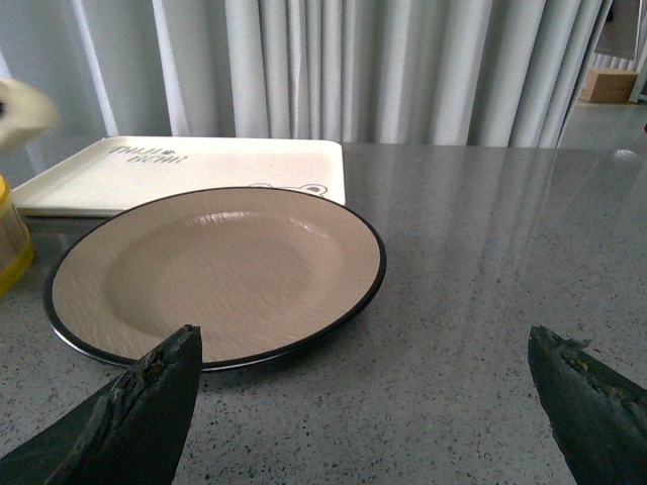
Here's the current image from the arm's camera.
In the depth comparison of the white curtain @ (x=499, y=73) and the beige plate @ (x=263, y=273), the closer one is the beige plate.
